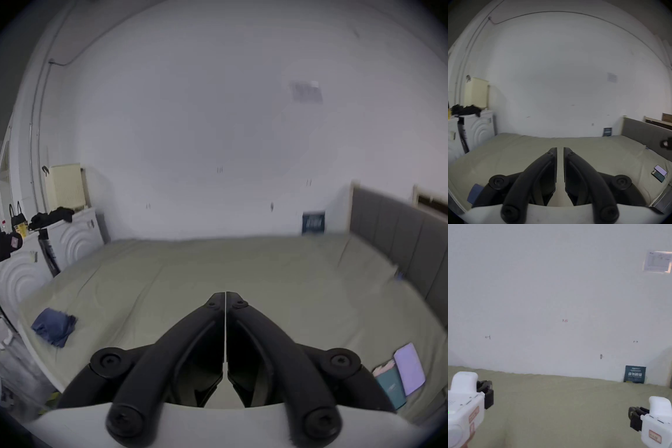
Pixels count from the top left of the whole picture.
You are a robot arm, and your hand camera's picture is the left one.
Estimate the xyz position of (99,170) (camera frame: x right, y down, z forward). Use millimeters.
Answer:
(-1212, -523, 1261)

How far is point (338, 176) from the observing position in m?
0.952

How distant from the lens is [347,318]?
37.2 cm

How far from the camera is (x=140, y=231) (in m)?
1.377

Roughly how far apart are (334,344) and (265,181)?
3.207 ft

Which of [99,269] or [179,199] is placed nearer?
[99,269]

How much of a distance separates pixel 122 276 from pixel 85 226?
82.5cm

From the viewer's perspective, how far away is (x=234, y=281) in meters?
0.673

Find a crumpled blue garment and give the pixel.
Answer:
(53, 326)

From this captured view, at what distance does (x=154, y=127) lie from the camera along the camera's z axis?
3.473ft

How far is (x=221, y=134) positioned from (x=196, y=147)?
0.645 feet

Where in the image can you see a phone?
(408, 371)

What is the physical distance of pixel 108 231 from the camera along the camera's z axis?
1466 mm

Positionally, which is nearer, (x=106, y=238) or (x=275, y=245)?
(x=275, y=245)

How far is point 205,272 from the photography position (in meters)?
0.762

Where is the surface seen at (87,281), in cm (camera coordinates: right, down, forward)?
(-78.0, 32.7, 70.0)

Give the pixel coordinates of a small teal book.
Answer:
(390, 385)

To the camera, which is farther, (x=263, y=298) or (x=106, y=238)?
(x=106, y=238)

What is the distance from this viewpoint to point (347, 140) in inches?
33.61

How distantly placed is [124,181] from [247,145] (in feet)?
3.476
